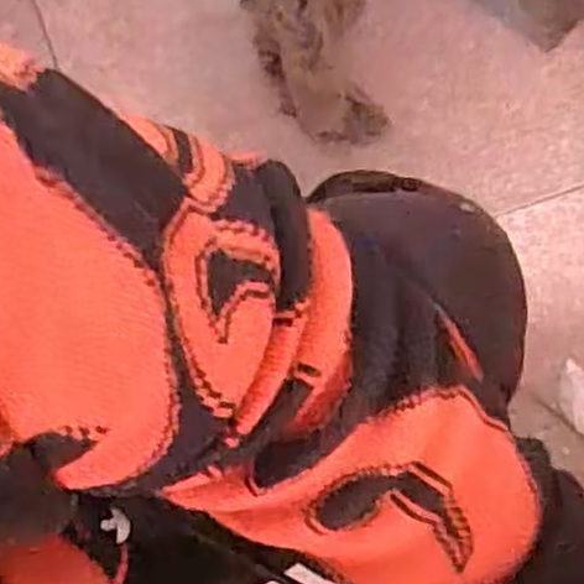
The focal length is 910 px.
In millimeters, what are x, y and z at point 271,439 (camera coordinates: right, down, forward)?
(-6, 47, 290)

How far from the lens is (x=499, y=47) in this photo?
37.29 inches

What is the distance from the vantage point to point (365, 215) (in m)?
0.402

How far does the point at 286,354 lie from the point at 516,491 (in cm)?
10.5

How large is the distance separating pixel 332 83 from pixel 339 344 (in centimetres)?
65.8

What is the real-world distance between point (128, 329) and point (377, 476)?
0.112 meters

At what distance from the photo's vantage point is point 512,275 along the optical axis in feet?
1.319

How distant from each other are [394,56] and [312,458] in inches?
28.31

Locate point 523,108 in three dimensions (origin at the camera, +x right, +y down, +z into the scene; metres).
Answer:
(0.236, -0.185, 0.926)

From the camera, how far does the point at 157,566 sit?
39.8 cm

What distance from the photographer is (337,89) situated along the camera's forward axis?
91.7cm

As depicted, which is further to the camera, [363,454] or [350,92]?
[350,92]

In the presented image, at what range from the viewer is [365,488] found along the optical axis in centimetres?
30.7

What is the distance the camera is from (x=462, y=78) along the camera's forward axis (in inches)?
36.95

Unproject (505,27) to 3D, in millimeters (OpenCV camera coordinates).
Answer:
(221, -269, 953)

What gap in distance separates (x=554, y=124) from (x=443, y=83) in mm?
119

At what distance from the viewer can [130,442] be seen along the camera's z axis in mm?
248

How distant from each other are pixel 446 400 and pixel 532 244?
60.1cm

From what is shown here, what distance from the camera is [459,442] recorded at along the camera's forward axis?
0.308 m

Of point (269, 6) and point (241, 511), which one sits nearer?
point (241, 511)
